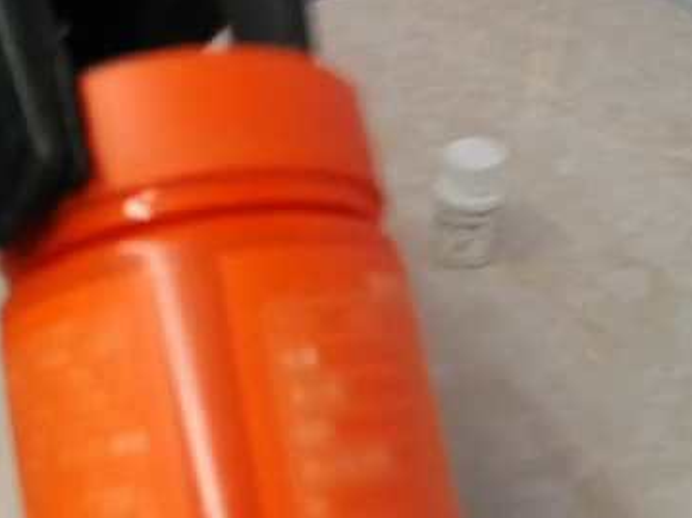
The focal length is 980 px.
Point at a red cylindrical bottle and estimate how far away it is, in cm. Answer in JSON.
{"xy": [239, 499], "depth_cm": 9.2}
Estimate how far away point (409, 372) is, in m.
0.10
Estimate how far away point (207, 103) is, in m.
0.10
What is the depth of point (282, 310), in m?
0.10
